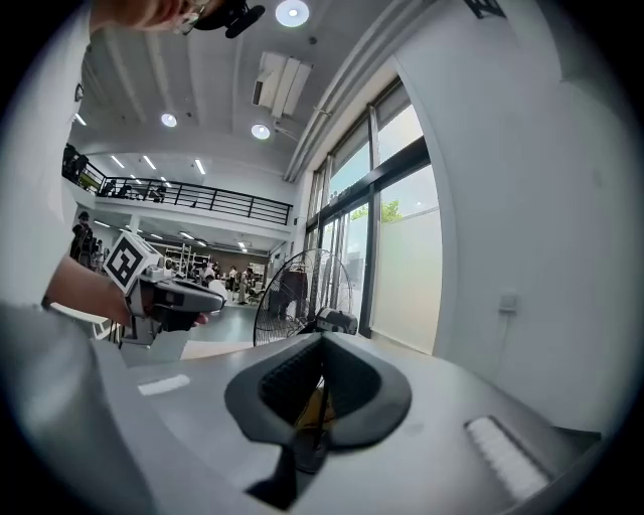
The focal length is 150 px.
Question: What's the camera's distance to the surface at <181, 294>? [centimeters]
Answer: 17.4 cm.

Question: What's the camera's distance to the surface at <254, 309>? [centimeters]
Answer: 324.5 cm.

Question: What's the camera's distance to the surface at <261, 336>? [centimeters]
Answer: 49.2 cm.

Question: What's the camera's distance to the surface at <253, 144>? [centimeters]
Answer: 305.6 cm.

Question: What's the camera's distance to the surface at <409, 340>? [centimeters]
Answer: 105.4 cm.

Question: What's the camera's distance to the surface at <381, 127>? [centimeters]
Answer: 148.7 cm.

